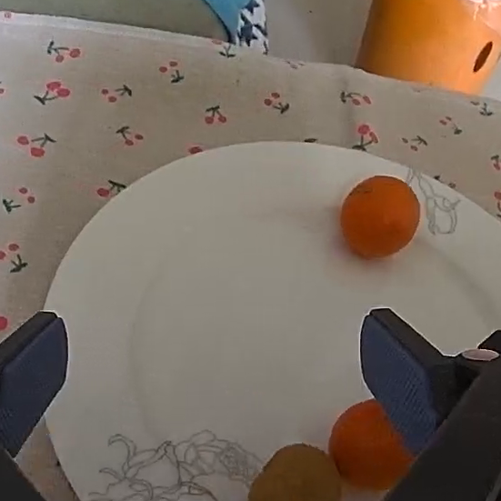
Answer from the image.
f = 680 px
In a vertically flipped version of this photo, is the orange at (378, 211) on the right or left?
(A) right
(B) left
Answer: (A) right
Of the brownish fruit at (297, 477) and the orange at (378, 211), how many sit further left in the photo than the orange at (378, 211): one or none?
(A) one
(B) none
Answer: (A) one
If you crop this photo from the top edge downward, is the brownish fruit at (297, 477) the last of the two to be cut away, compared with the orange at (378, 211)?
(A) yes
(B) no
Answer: (A) yes
